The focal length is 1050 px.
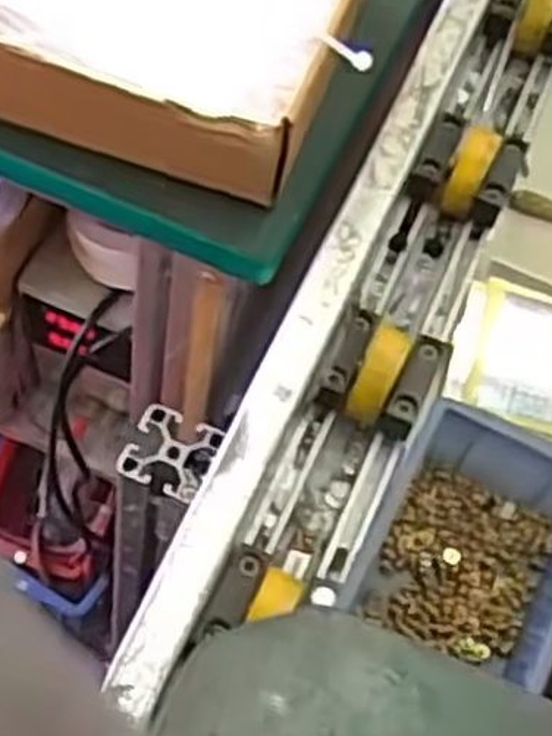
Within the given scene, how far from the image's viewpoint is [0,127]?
544mm

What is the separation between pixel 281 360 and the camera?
1.590 feet

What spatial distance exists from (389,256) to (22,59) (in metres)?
0.219

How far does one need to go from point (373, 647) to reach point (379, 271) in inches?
9.61

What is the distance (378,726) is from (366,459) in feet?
0.529

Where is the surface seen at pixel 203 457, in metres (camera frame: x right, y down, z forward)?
(-0.033, 0.041, 0.478)

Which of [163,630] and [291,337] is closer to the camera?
[163,630]

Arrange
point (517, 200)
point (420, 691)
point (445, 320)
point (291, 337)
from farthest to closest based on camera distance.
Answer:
point (517, 200) > point (445, 320) > point (291, 337) > point (420, 691)

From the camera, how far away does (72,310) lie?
29.80 inches

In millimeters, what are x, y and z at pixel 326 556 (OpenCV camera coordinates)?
(24, 90, 501)

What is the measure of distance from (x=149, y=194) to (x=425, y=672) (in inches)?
10.46

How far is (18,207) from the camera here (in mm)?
721

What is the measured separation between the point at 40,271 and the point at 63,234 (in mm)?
32

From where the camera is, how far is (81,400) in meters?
0.868

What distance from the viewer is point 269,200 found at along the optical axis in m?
0.532

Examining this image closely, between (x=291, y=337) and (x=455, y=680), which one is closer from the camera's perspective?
(x=455, y=680)

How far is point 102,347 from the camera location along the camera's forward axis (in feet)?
2.521

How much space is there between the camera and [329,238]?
0.532 meters

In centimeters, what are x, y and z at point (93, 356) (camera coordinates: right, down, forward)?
(-13.7, -0.8, 78.5)

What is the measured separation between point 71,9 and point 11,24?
0.101 feet

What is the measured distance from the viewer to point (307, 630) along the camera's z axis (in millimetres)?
414

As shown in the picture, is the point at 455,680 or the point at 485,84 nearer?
the point at 455,680

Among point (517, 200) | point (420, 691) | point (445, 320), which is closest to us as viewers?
point (420, 691)
